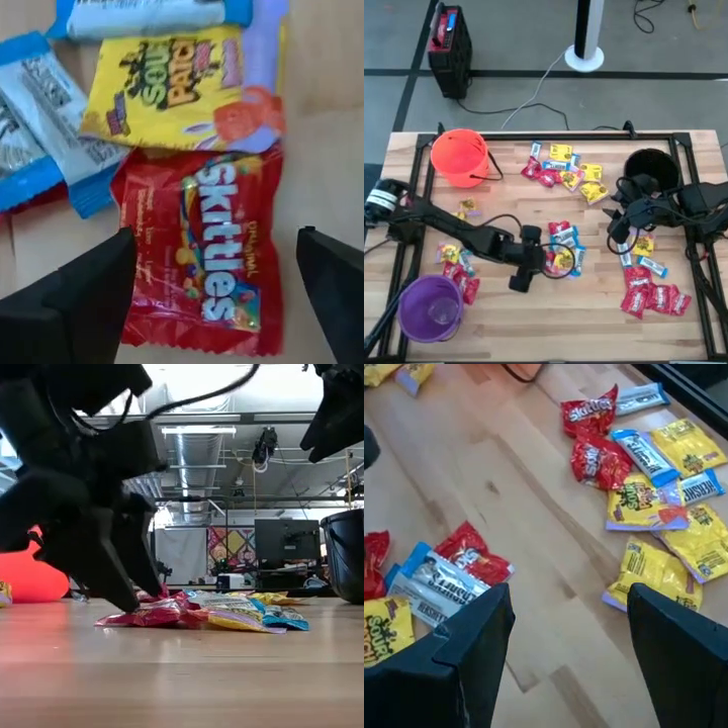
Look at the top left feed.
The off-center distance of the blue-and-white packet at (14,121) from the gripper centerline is 3 inches left.
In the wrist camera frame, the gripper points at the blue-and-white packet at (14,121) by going up.
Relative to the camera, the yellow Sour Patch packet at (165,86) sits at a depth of 5 inches.
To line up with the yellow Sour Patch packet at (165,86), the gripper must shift left.
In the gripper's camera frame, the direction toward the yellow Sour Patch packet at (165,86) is up.
